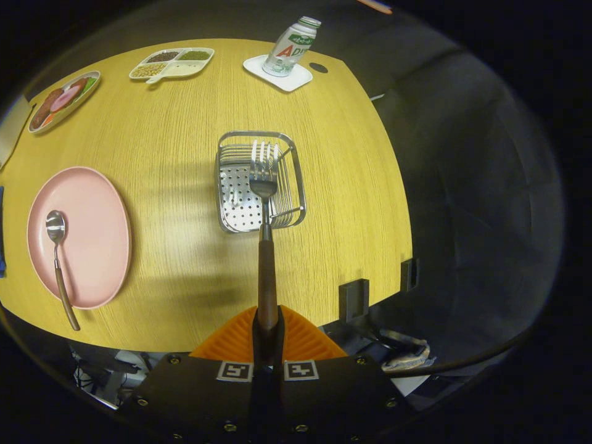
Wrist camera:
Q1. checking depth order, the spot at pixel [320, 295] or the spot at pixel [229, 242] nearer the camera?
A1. The spot at pixel [229, 242]

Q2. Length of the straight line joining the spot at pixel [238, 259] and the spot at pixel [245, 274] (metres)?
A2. 0.025 meters

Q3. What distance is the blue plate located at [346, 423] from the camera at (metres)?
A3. I can't spot any blue plate.

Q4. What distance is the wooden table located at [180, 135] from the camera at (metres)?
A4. 0.241 meters

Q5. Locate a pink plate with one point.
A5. [101, 229]

